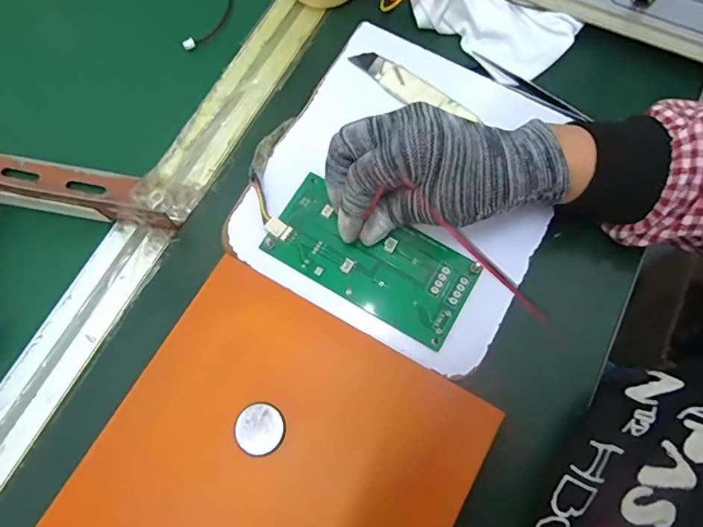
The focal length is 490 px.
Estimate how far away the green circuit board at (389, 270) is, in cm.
32.2
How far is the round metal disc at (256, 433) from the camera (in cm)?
28.6
